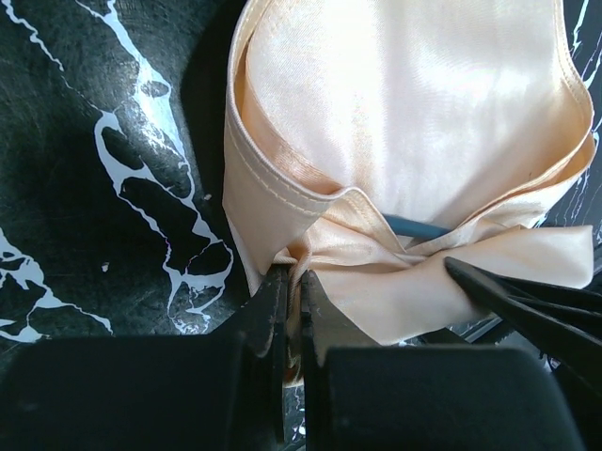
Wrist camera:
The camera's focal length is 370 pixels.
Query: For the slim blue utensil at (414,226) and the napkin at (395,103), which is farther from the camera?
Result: the slim blue utensil
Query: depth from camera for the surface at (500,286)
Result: ~17.7 centimeters
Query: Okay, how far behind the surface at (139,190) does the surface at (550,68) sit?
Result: ~10.1 centimeters
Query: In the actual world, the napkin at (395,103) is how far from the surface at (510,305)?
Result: ~10.3 centimeters
